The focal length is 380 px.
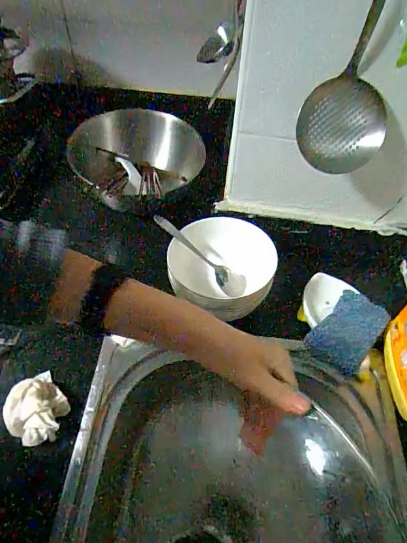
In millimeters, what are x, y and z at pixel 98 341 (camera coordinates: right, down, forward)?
(-162, 107, 581)

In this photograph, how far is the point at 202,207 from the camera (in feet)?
2.222

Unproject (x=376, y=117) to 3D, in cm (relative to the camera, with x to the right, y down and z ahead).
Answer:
(21.9, -19.4, 47.8)

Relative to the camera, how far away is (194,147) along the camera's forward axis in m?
0.822

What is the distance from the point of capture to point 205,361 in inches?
21.80

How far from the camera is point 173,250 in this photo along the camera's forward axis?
0.563m

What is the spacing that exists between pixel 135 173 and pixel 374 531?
63.1 centimetres

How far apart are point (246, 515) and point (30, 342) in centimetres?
38.4

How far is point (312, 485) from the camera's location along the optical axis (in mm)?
473

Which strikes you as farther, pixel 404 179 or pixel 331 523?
pixel 404 179

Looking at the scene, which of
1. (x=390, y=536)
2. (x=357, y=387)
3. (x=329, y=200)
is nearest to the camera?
(x=390, y=536)

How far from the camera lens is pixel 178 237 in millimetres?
562

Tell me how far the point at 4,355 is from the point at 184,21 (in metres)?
0.508

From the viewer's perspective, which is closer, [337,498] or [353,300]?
[337,498]

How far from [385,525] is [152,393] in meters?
0.322

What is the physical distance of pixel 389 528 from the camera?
1.424 feet

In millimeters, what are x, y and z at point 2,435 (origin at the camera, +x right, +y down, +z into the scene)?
(-248, 202, 466)

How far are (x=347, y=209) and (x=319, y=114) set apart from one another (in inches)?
7.42

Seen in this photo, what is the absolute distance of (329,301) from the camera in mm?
584

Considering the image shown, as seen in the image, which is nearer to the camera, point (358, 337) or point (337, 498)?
point (337, 498)

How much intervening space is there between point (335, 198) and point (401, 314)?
208 mm

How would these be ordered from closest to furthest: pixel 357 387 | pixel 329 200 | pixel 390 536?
pixel 390 536 < pixel 357 387 < pixel 329 200

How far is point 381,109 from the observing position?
465mm
